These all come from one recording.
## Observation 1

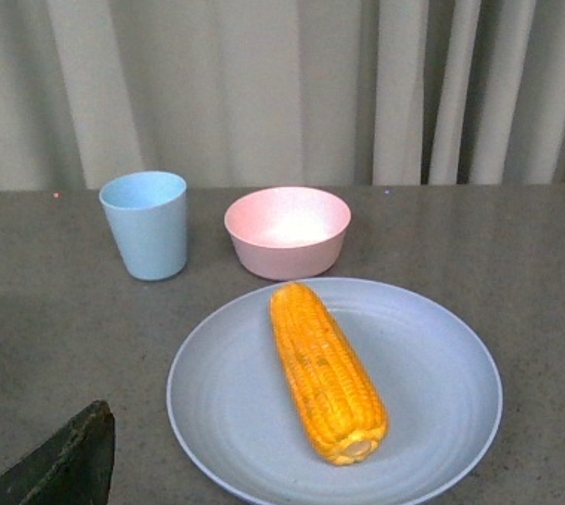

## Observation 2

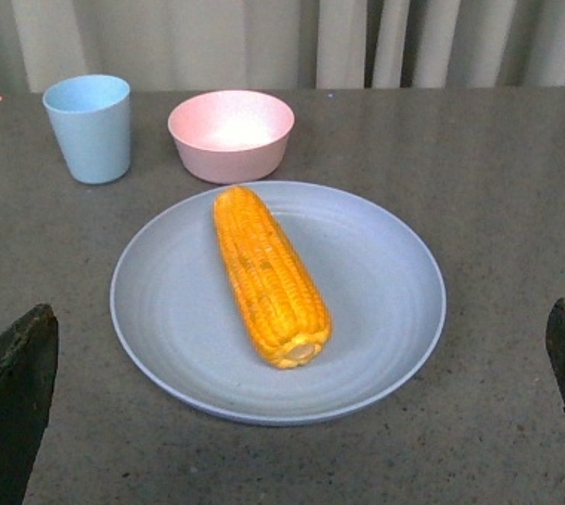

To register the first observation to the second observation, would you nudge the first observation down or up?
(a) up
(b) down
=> (a) up
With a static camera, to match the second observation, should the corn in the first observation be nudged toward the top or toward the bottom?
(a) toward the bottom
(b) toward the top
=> (b) toward the top
